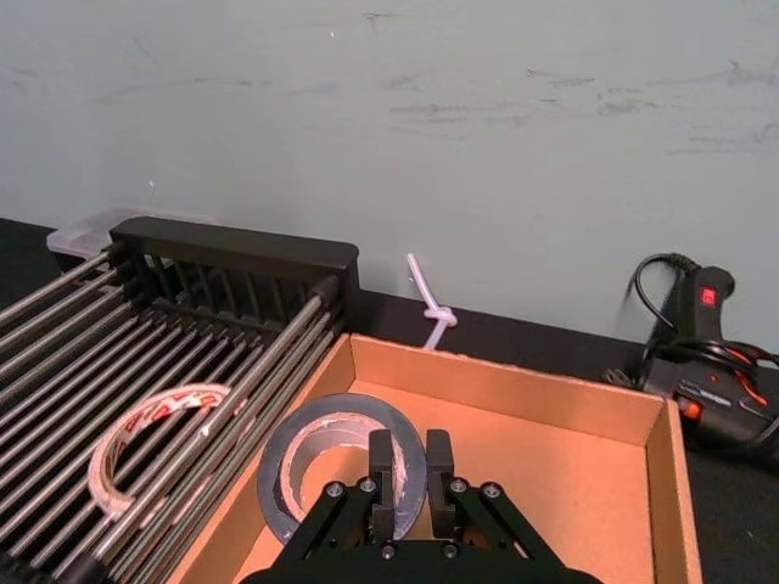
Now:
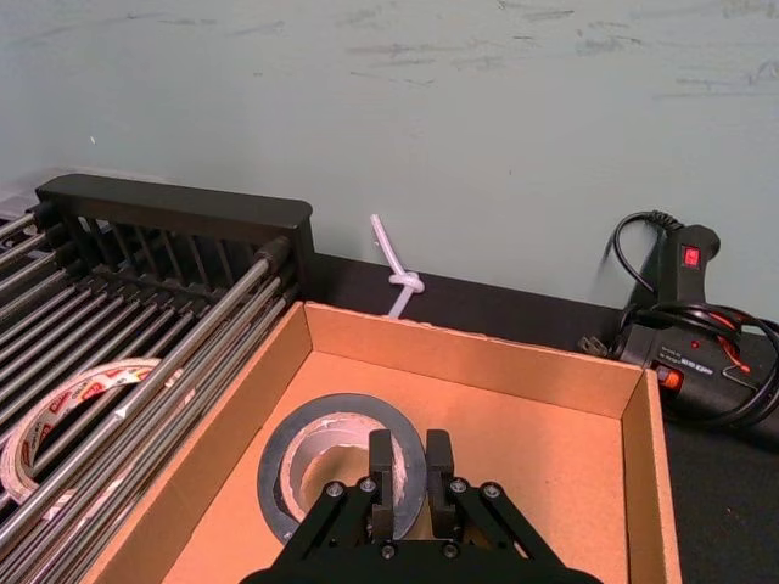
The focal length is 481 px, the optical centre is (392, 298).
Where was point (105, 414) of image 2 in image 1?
[173, 434]
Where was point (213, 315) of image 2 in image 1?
[274, 348]
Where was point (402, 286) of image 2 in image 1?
[436, 320]
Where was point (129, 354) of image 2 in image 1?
[190, 380]
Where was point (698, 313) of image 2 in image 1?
[715, 348]
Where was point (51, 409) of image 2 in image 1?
[127, 428]
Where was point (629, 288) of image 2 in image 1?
[651, 325]
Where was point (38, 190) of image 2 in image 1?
[112, 231]
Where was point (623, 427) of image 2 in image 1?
[648, 454]
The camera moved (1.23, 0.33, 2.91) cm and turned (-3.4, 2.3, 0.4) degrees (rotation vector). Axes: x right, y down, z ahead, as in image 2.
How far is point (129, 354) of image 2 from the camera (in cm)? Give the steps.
In image 1: (190, 380)
Lens distortion: small
With the camera's turn undone = (190, 380) rotated by (3.4, -2.3, -0.4) degrees = (169, 354)
Shift in x = 169 - 129 = 40 px
Pixels from centre = 169 - 392 = -223 px
Depth = (focal length · move right - pixels from centre · move ahead) / shift = (481 · 1.23 - (-223) · 2.91) / 40 = (591.63 - (-648.93)) / 40 = 1240.56 / 40 = 31.0 cm
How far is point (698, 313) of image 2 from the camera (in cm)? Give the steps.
In image 1: (715, 348)
Lens distortion: small
With the camera's turn undone = (715, 348) rotated by (3.4, -2.3, -0.4) degrees = (687, 316)
Shift in x = 687 - 698 = -11 px
Pixels from centre = 687 - 392 = 295 px
Depth = (focal length · move right - pixels from centre · move ahead) / shift = (481 · 1.23 - 295 · 2.91) / (-11) = (591.63 - 858.45) / (-11) = -266.82 / (-11) = 24.3 cm
